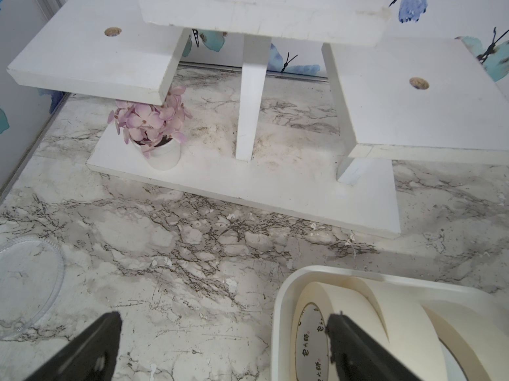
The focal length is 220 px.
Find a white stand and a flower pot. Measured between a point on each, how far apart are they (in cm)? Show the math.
White stand: at (256, 52), depth ≈ 20.9 cm
Flower pot: at (164, 157), depth ≈ 30.2 cm
Difference in the image plane ≈ 13.5 cm
Depth difference = 30.2 − 20.9 = 9.3 cm
Total distance = √(difference in the image plane² + depth difference²) = √(13.5² + 9.3²) = 16.4 cm
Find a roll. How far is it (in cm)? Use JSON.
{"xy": [413, 346], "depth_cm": 15.3}
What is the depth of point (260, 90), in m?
0.241
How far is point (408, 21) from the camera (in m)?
0.380
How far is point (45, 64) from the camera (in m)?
0.210
